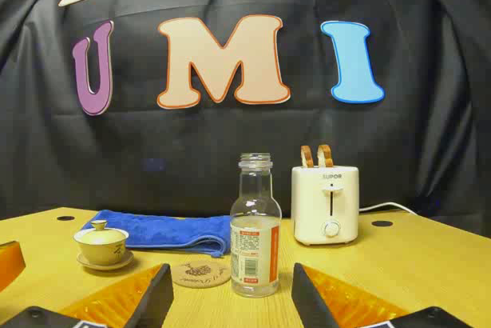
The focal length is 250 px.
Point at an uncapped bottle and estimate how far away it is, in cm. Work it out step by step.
Pixel: (255, 227)
Edges: (231, 224), (280, 226)
Span in pixels = sqrt((280 - 231)**2 + (226 - 224)**2) = 49 px
Real span ~ 5.8 cm
Distance = focal length * real span / span in pixels = 250 * 5.8 / 49 = 29.6 cm
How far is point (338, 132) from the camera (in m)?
0.668
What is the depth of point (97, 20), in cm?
68.1
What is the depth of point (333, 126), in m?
0.668
